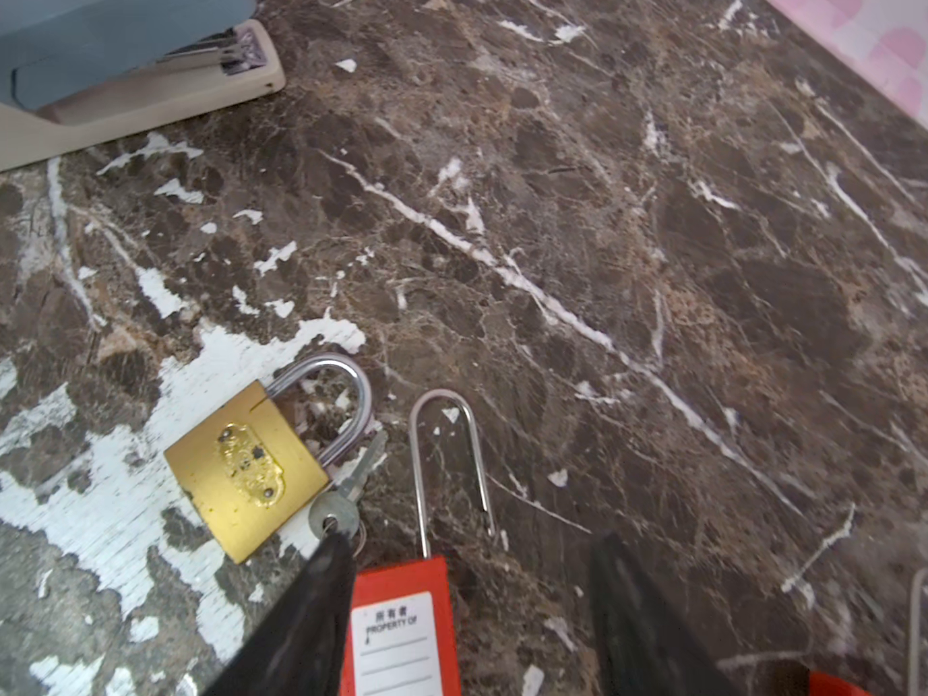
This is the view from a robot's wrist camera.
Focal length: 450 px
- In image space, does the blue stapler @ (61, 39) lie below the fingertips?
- no
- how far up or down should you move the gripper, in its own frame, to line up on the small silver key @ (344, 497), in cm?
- 5.8 cm down
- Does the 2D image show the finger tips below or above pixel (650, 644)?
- above
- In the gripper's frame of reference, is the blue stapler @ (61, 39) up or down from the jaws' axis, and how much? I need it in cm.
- 9.3 cm up
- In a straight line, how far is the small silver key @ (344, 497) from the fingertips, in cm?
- about 9.9 cm
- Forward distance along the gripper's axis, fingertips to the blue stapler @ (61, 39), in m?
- about 0.141 m
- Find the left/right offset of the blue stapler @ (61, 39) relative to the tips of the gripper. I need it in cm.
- 15.6 cm to the left
